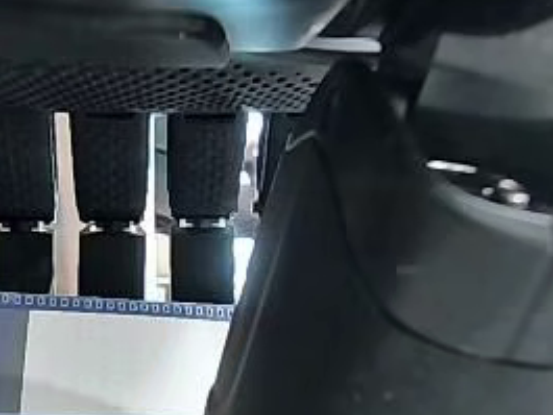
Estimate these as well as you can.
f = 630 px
From this vantage point, how far off is the spot at pixel (15, 28)? Round it. Reply in plain English.
Answer:
Approximately 0.06 m.
Could you estimate how far the spot at pixel (462, 101) is from the camera? Round it. Reply in plain English.
Answer:
Roughly 0.06 m.
How far off is the spot at pixel (180, 201) from whoever took this picture? Round it. Reply in plain English.
Answer:
0.15 m or so.
